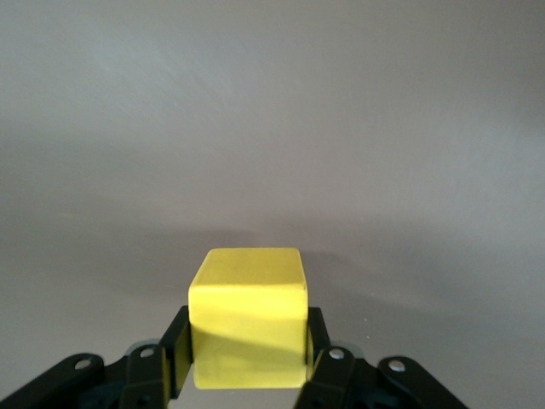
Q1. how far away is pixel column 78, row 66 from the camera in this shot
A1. About 0.220 m from the camera.

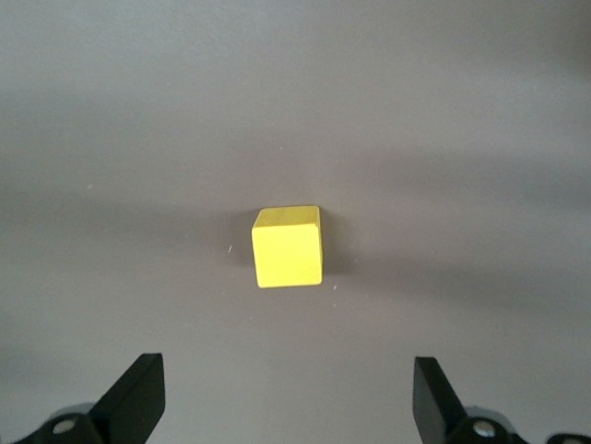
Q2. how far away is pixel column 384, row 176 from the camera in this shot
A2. About 0.343 m from the camera.

